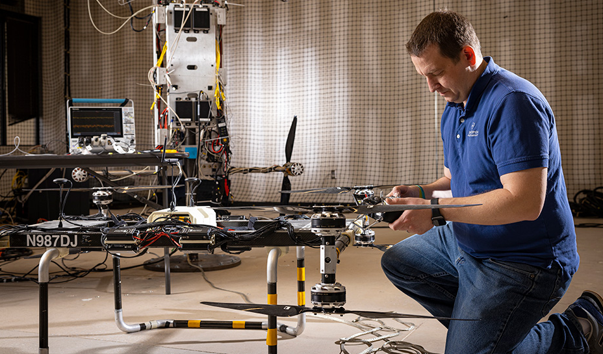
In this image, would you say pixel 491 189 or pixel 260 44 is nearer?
pixel 491 189

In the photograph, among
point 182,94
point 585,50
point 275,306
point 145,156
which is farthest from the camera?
point 585,50

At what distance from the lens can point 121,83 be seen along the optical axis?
9.37 metres

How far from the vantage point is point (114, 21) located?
954 centimetres

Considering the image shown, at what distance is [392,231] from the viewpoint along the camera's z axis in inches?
236

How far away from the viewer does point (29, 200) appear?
629cm

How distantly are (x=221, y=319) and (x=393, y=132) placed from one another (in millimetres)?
5976

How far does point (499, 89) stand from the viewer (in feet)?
5.42

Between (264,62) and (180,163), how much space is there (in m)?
5.01

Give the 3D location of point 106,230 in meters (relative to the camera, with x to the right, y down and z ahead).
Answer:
(-0.66, 0.18, 1.92)

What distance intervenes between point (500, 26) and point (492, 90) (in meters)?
7.00

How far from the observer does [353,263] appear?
4.34 m

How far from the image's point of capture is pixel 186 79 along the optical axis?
15.0ft

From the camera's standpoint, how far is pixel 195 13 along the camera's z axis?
4.51 meters

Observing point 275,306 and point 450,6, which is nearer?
point 275,306

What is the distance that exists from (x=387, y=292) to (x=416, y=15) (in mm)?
5864

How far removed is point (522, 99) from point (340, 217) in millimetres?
604

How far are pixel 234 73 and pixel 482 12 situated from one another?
12.5 feet

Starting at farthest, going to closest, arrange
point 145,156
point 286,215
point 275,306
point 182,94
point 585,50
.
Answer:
point 585,50 > point 182,94 > point 145,156 > point 286,215 > point 275,306

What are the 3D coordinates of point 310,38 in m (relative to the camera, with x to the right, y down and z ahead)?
(0.14, -2.11, 8.68)

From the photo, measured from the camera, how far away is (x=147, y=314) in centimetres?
302

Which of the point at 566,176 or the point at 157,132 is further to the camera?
the point at 566,176

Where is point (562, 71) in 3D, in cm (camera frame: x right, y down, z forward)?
(360, -145, 785)
